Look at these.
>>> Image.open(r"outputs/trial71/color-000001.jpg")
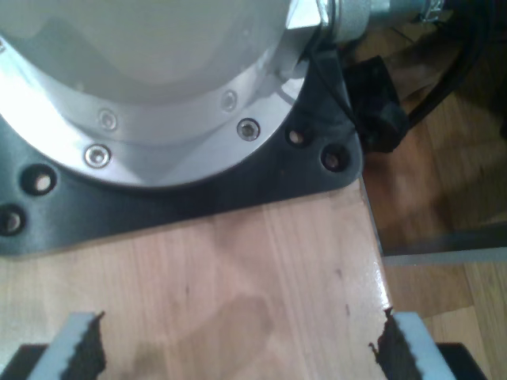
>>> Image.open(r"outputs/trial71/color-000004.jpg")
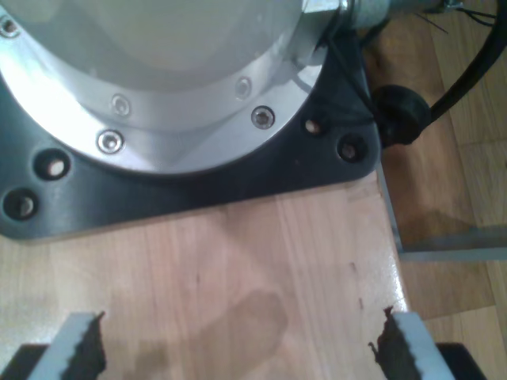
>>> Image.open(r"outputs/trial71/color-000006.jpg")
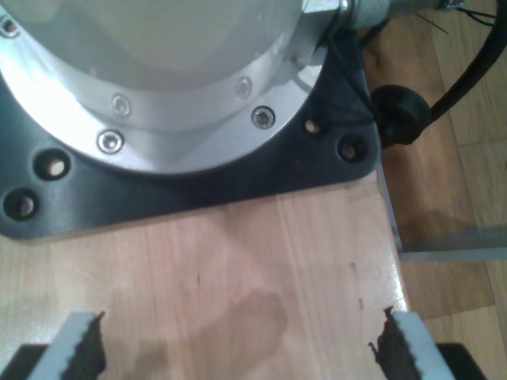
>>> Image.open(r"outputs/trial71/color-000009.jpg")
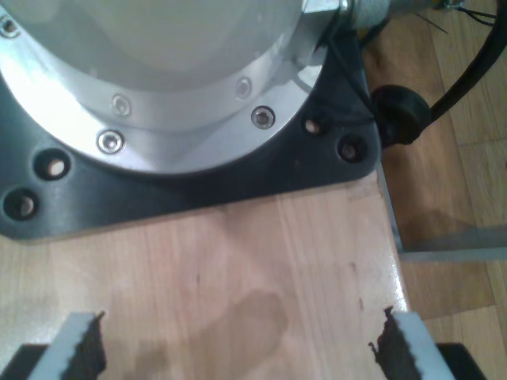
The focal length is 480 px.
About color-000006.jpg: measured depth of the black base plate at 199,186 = 16 centimetres.
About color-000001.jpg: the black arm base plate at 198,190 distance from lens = 17 centimetres.
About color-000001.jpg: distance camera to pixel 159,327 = 18 centimetres.
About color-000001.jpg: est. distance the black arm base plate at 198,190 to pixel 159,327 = 5 centimetres.
